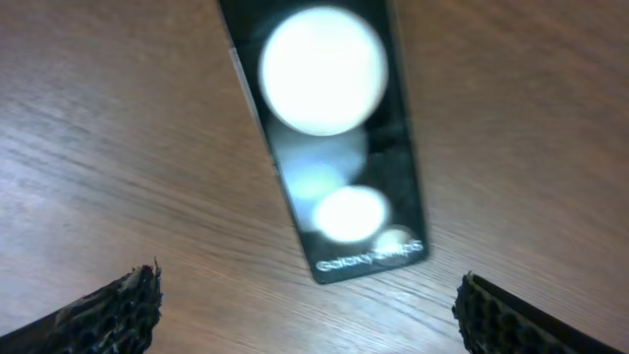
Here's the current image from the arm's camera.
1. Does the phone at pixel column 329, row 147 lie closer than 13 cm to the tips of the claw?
Yes.
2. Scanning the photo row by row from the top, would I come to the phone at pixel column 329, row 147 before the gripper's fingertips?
Yes.
